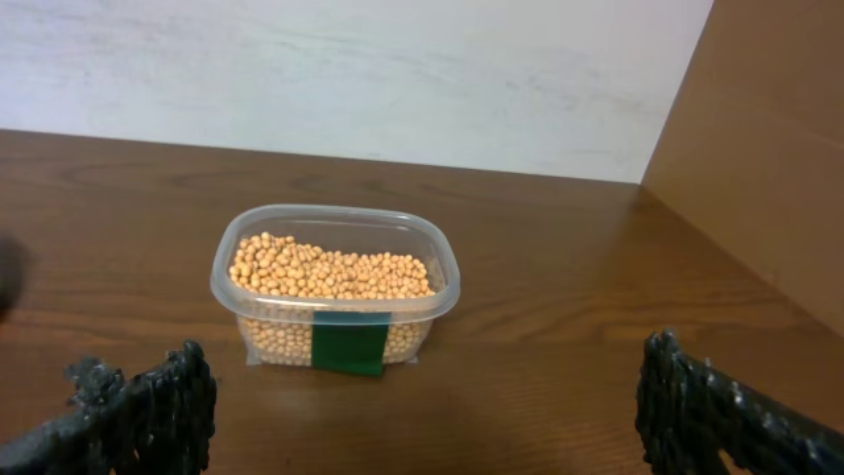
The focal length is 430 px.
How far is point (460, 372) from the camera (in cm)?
31.1
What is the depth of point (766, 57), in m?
0.505
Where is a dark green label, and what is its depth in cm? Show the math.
Pixel: (347, 350)
Edge pixels: (313, 340), (384, 344)
Size in pixels = √((384 − 313)² + (344 − 340)²) = 71 px
Actual size ≈ 4.5 cm
Depth = focal length × actual size / size in pixels = 430 × 4.5 / 71 = 27.3 cm
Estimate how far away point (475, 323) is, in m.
0.357
